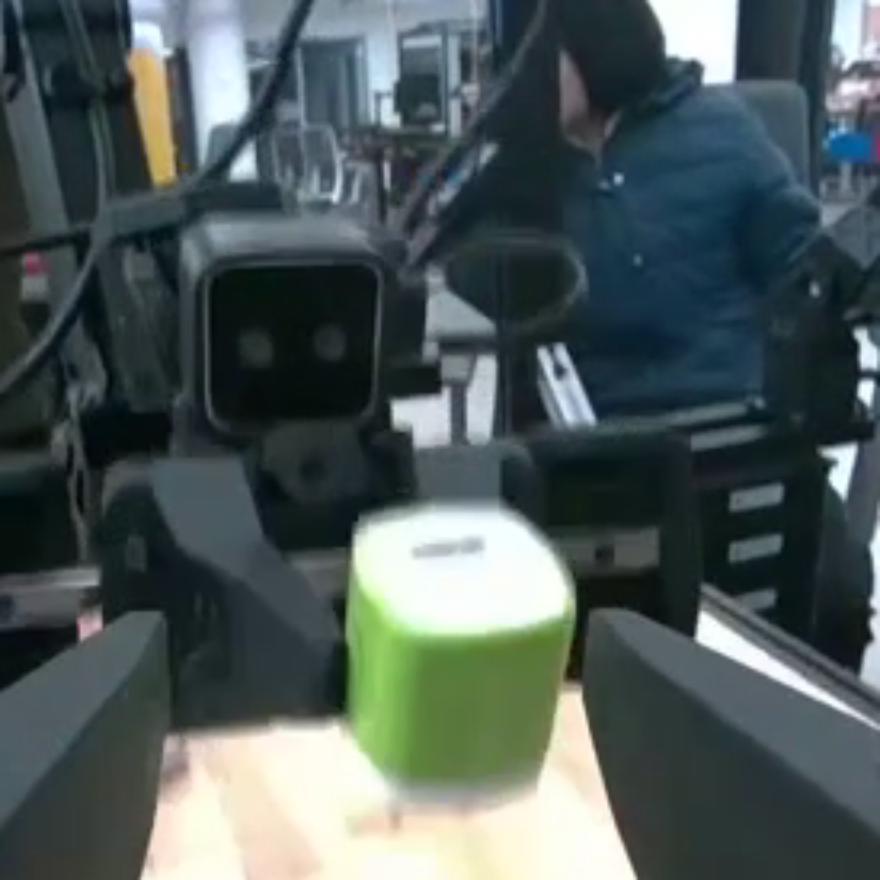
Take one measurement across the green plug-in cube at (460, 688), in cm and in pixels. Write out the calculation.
Actual size ≈ 3.8 cm
Opposite edges: (460, 504), (460, 795)
Apparent size = 795 − 504 = 291 px
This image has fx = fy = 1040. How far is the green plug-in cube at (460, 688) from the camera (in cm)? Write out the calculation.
Distance = focal length × actual size ÷ apparent size = 1040 × 3.8 ÷ 291 = 13.6 cm
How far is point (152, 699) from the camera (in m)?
0.10
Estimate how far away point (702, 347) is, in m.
1.28
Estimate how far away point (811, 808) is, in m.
0.07
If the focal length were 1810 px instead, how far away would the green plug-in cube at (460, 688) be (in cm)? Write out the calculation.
Distance = focal length × actual size ÷ apparent size = 1810 × 3.8 ÷ 291 = 23.6 cm
